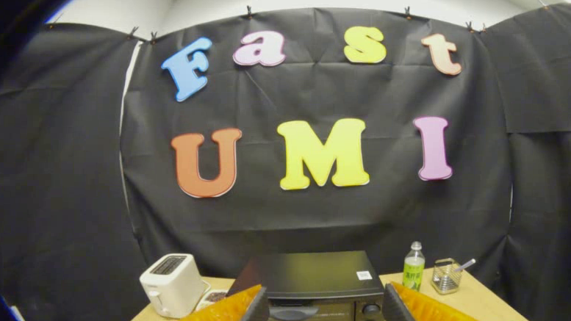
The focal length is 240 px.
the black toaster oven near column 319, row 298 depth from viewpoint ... 0.37 meters
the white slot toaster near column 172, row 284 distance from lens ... 0.50 meters
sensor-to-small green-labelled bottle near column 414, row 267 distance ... 0.51 meters
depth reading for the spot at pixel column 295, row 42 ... 0.96 meters
